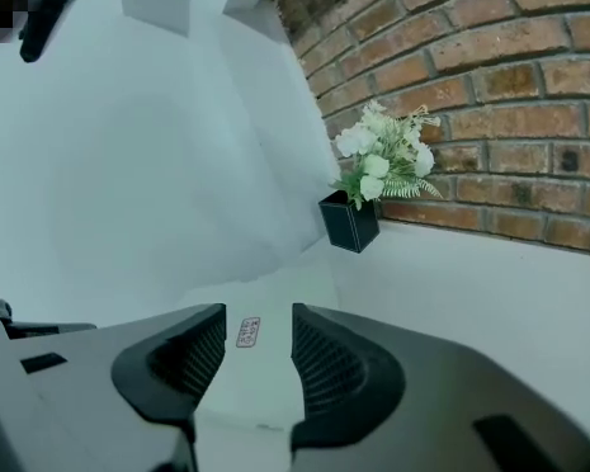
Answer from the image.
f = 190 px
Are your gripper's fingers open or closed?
The gripper's fingers are open, with a gap between them.
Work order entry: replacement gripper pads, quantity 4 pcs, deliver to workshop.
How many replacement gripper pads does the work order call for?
4 pcs
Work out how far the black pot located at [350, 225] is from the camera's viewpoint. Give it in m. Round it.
0.41 metres.
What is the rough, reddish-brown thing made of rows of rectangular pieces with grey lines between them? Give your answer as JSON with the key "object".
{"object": "brick wall"}
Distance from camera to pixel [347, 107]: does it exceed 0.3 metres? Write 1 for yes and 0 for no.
1
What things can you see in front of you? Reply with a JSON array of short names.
["artificial-looking flowers", "black pot", "brick wall", "white wall", "white surface", "small label with red markings", "gripper fingers"]
